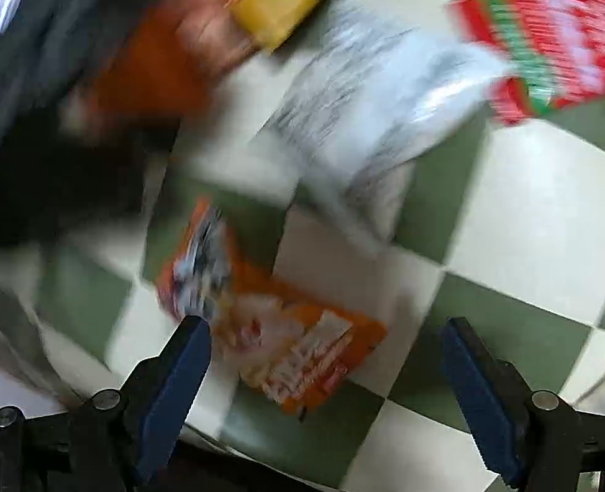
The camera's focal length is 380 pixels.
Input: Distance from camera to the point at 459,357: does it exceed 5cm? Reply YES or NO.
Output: YES.
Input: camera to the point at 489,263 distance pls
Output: 14.6cm.
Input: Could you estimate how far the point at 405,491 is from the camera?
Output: 15.7cm.
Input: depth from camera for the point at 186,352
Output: 9.3cm.
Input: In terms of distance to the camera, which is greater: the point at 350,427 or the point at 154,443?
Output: The point at 350,427.
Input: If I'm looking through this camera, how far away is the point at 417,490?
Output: 15.5cm.
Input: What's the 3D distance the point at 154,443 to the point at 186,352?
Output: 2.9cm.
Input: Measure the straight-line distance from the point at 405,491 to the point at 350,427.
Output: 4.7cm.
